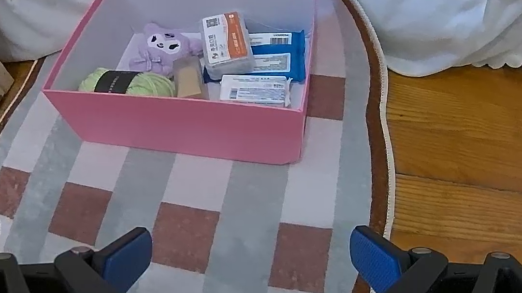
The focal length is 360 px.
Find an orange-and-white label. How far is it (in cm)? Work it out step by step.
Position in the image: (224, 31)
Endpoints: (204, 42), (245, 33)
Span in pixels = sqrt((245 - 204)^2 + (42 - 33)^2) = 42 px
Actual span: about 5.2 cm
Distance from the camera = focal length * actual span / span in pixels = 360 * 5.2 / 42 = 44.6 cm
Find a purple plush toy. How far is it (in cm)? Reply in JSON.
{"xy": [164, 46], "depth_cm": 44.7}
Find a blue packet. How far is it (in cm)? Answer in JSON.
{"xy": [280, 52], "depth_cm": 44.6}
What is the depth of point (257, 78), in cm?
42.6
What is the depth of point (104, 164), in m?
0.413
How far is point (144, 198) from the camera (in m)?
0.389
